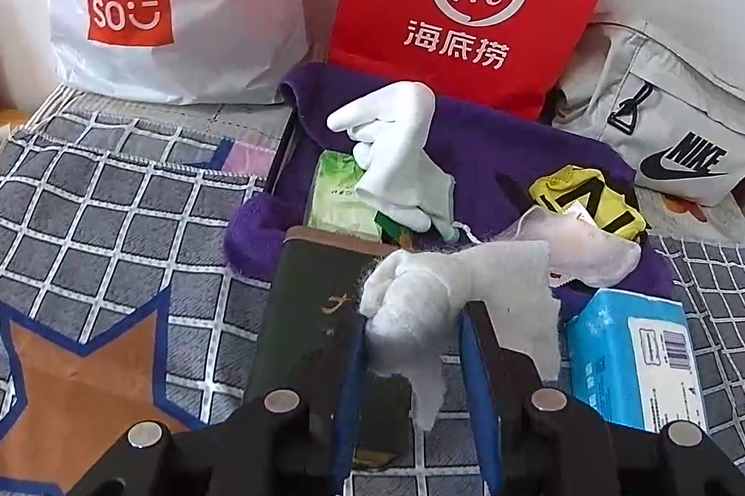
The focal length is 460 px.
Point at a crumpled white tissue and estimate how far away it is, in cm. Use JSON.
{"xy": [450, 300], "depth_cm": 11.8}
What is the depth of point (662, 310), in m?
0.296
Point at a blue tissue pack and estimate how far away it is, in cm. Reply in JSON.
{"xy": [634, 352], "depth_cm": 26.4}
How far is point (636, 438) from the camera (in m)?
0.068
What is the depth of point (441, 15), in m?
0.379
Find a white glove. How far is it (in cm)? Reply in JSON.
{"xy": [398, 145], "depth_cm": 29.7}
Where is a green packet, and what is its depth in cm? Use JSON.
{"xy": [339, 197], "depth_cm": 31.1}
